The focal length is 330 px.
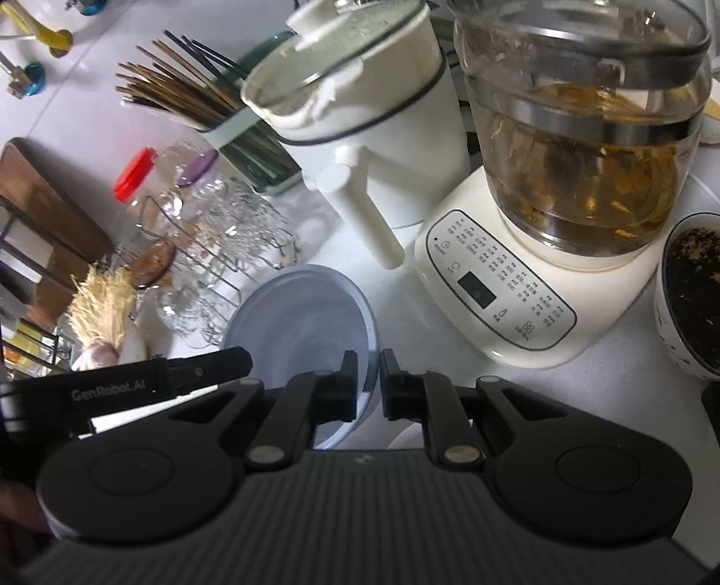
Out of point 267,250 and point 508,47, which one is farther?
point 267,250

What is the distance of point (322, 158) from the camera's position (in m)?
0.246

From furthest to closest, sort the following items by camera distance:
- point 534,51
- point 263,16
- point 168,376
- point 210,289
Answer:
1. point 263,16
2. point 210,289
3. point 168,376
4. point 534,51

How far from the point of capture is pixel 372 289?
0.310 meters

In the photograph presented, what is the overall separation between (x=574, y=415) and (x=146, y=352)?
1.721 feet

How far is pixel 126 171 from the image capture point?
1.249ft

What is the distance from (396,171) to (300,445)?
0.230 m

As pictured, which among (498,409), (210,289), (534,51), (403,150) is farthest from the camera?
(210,289)

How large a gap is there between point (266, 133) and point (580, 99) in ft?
1.177

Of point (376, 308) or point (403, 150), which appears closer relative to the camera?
point (403, 150)

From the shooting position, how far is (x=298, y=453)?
0.058 meters

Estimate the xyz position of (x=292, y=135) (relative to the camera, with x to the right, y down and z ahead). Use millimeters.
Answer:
(-56, -108, 236)

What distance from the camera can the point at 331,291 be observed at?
0.611ft

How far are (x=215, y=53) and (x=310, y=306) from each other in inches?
13.72

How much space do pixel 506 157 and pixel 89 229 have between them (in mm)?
587

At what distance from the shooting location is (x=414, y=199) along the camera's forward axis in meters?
0.285

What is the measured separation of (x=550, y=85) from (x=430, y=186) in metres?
0.176

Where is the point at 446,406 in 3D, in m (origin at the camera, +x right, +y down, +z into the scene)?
(0.020, 0.033, 0.077)

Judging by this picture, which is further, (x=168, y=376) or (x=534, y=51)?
(x=168, y=376)

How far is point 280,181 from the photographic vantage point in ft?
1.400

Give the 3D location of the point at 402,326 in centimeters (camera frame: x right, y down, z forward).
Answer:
(3.2, 4.4, 28.0)

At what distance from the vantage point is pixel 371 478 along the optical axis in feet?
0.163

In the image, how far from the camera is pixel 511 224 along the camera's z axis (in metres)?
0.228
